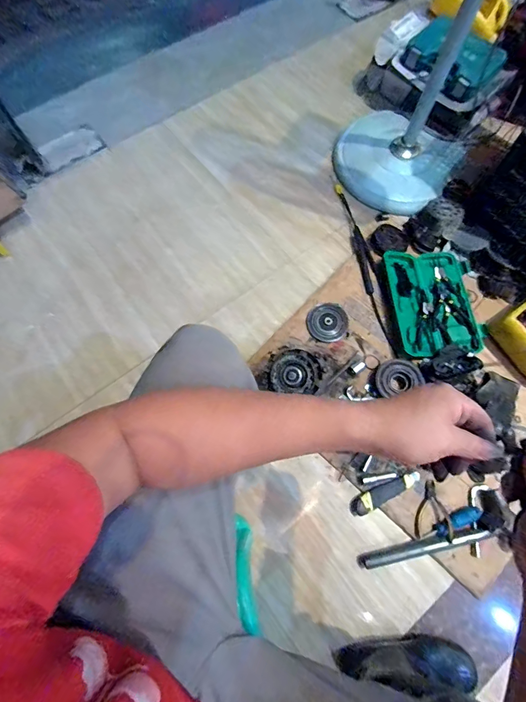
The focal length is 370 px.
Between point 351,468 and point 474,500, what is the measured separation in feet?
0.88

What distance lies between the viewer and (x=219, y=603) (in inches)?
16.37

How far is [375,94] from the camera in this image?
1.27m

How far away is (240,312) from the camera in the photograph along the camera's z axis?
980mm

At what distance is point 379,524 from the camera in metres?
0.82

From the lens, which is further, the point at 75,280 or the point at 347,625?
the point at 75,280

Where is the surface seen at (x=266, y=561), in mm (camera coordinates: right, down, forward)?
(8, 442, 770)

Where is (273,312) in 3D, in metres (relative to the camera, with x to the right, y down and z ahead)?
(0.028, -0.102, 0.973)

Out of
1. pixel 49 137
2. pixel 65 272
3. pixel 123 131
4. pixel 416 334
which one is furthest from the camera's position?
pixel 123 131

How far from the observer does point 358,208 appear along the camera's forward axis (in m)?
1.09

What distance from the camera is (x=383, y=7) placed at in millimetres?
1498

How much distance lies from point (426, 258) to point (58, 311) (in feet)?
3.23

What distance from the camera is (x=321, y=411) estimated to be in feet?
1.05

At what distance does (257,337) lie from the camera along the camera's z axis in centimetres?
95.0

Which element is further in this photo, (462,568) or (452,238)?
(452,238)

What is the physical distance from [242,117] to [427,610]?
4.721 ft

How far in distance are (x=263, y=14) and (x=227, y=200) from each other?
3.110 ft

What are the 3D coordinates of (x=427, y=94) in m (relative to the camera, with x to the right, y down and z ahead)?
(0.423, -0.661, 0.942)

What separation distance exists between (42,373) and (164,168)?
703 mm

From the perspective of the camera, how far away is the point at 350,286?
987 millimetres

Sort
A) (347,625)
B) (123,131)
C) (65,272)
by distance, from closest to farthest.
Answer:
(347,625) → (65,272) → (123,131)

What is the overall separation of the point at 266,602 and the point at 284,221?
0.96 meters

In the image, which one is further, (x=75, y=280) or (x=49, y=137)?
(x=49, y=137)
